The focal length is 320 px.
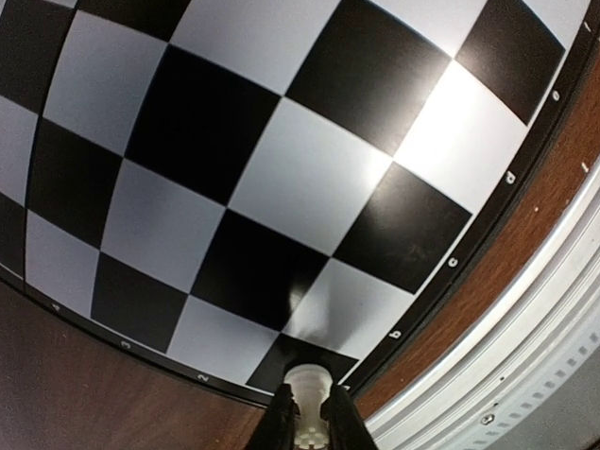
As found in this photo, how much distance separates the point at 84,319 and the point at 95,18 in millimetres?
99

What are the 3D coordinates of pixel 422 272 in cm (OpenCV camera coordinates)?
(3.7, 1.4, 9.2)

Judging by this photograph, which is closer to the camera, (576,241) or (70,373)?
(576,241)

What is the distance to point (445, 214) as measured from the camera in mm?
84

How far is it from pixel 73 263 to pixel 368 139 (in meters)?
0.099

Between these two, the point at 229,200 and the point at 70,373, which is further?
the point at 70,373

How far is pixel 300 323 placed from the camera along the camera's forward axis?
0.098 m

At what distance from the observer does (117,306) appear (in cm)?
9.4

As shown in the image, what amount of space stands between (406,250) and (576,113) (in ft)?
0.308

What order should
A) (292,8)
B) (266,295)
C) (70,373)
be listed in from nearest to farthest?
(292,8) → (266,295) → (70,373)

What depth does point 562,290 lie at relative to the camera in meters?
0.120

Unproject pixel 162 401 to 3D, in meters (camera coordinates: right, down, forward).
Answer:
(-0.072, 0.091, 0.138)

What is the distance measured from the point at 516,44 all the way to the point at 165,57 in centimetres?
9.3

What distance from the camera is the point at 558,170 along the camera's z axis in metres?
0.097

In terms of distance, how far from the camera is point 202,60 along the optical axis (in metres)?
0.067

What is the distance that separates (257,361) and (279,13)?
4.16 inches

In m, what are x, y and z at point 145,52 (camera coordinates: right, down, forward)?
(-0.038, -0.043, 0.065)

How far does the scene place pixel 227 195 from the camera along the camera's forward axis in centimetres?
8.0

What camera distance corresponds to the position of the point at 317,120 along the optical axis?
7.4 centimetres

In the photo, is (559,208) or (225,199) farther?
(559,208)

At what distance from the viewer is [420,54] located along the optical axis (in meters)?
0.067

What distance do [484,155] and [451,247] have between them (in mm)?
29

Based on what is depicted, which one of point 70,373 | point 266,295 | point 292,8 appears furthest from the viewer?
point 70,373
